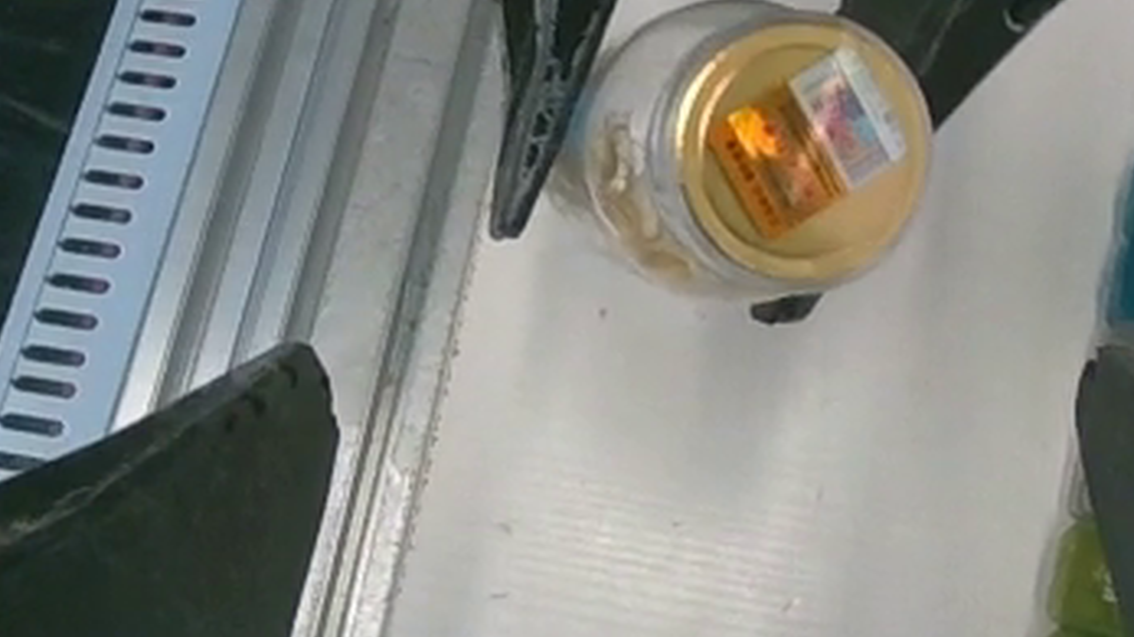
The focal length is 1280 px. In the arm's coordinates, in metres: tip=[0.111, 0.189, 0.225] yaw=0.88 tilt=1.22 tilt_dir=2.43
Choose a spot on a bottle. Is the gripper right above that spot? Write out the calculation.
Bottle: at (750, 151)
Spot straight below the gripper: (680, 549)
Error right in the picture ≈ 0.006 m
Error up in the picture ≈ 0.034 m
Picture right, in the arm's axes = (cos(yaw), sin(yaw)) = (cos(0.88), sin(0.88)) = (0.637, 0.771)
Picture up, in the arm's axes = (-sin(yaw), cos(yaw)) = (-0.771, 0.637)
Move = error right × picture right + error up × picture up = 0.006 × (0.637, 0.771) + 0.034 × (-0.771, 0.637) = (-0.022, 0.026) m
Target = tip + move = (0.111, 0.189) + (-0.022, 0.026) = (0.089, 0.215) m
Length of the move = √((-0.022)² + 0.026²) = 0.034 m
Lined up (within 0.02 m)? 0.034 ≥ 0.02, so no
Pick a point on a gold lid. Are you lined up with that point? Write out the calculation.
Gold lid: at (776, 57)
Spot straight below the gripper: (680, 549)
Error right in the picture ≈ 0.009 m
Error up in the picture ≈ 0.047 m
Picture right, in the arm's axes = (cos(yaw), sin(yaw)) = (cos(0.88), sin(0.88)) = (0.637, 0.771)
Picture up, in the arm's axes = (-sin(yaw), cos(yaw)) = (-0.771, 0.637)
Move = error right × picture right + error up × picture up = 0.009 × (0.637, 0.771) + 0.047 × (-0.771, 0.637) = (-0.031, 0.037) m
Target = tip + move = (0.111, 0.189) + (-0.031, 0.037) = (0.080, 0.226) m
Length of the move = √((-0.031)² + 0.037²) = 0.048 m
Lined up (within 0.02 m)? 0.048 ≥ 0.02, so no
